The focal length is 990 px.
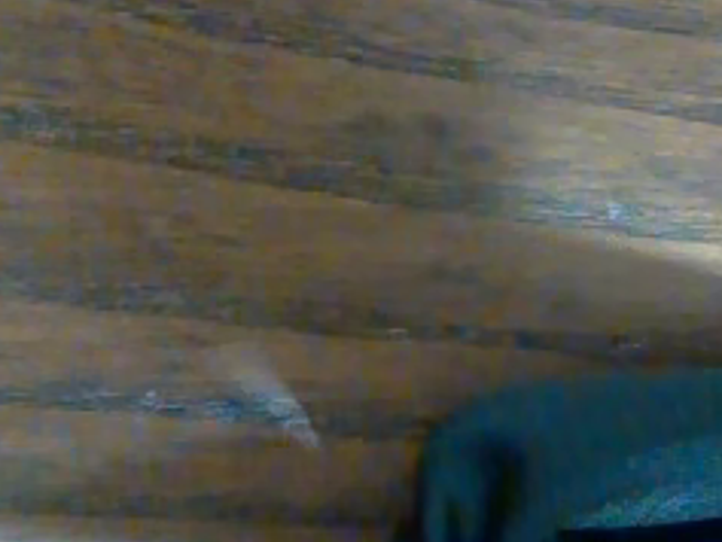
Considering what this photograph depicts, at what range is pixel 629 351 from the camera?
3.77 inches

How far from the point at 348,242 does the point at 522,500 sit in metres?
0.029

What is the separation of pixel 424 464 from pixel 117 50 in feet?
0.153

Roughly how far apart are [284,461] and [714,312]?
0.044m

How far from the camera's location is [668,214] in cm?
9.1

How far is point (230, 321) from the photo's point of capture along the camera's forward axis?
88mm

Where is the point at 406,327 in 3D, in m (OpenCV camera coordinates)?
(0.004, 0.005, 0.091)

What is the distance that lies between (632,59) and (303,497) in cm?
5.1

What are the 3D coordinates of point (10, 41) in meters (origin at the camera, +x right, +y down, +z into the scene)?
(-0.026, -0.018, 0.077)

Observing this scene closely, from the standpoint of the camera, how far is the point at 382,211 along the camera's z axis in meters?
0.087

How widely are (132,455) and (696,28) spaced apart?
0.063 meters

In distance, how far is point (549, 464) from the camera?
0.095m

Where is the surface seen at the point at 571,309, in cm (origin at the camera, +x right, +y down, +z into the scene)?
(2.0, 0.4, 9.3)

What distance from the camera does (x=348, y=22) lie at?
8.1cm

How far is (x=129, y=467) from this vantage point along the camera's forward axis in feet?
0.300

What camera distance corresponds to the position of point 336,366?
9.1 cm

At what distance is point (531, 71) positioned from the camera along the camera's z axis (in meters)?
0.084
